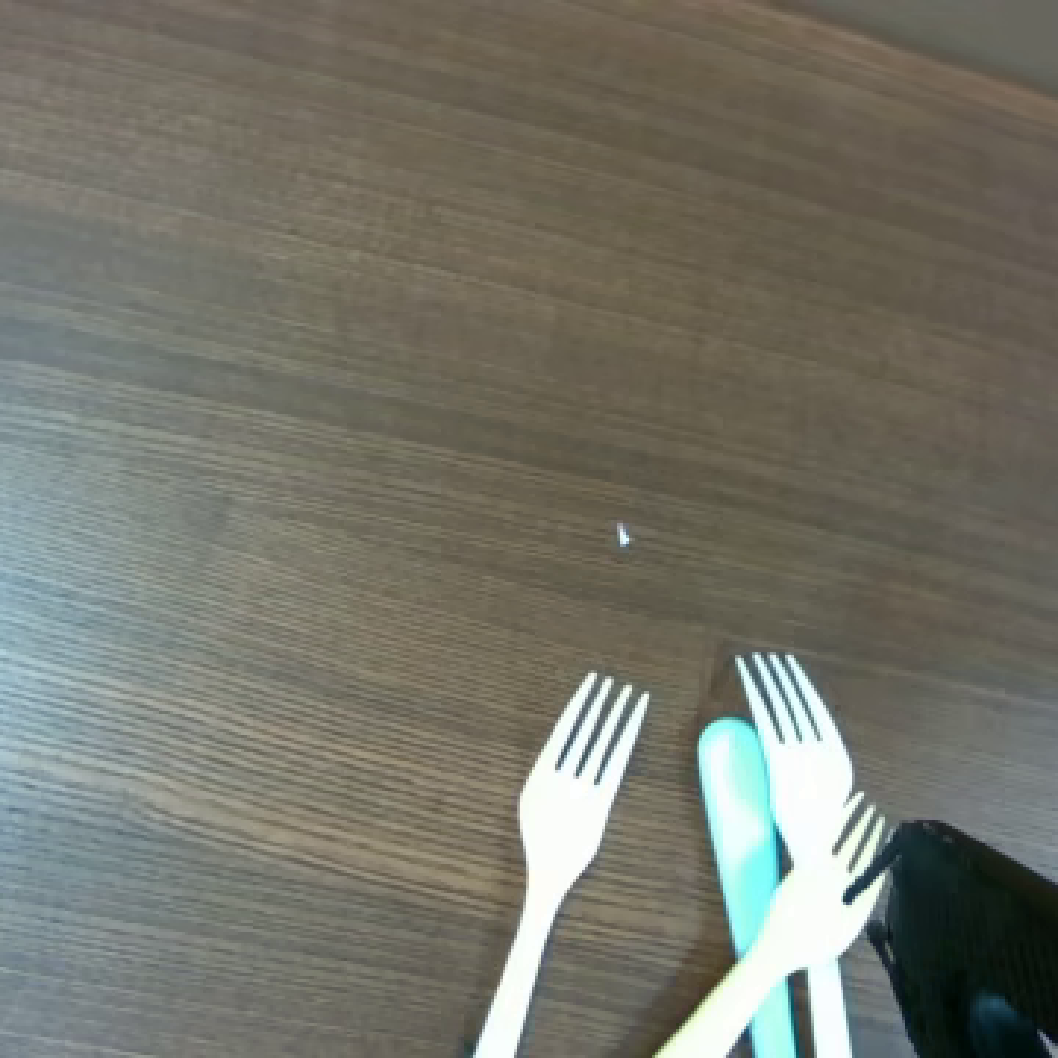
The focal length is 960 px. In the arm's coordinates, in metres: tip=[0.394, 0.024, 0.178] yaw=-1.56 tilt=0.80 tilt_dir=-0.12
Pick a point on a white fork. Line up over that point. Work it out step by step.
White fork: at (574, 780)
Spot straight below the gripper: (344, 864)
Gap right in the image ≈ 0.068 m
Gap up in the image ≈ 0.024 m
Image right, in the arm's axes = (cos(yaw), sin(yaw)) = (cos(-1.56), sin(-1.56)) = (0.011, -1.000)
Image up, in the arm's axes = (-sin(yaw), cos(yaw)) = (1.000, 0.011)
Move = gap right · image right + gap up · image up = 0.068 · (0.011, -1.000) + 0.024 · (1.000, 0.011) = (0.025, -0.068) m
Target = tip + move = (0.394, 0.024) + (0.025, -0.068) = (0.419, -0.044) m
Length of the move = √(0.025² + (-0.068)²) = 0.072 m
Lined up to begin with (within 0.02 m)? 0.072 ≥ 0.02, so no
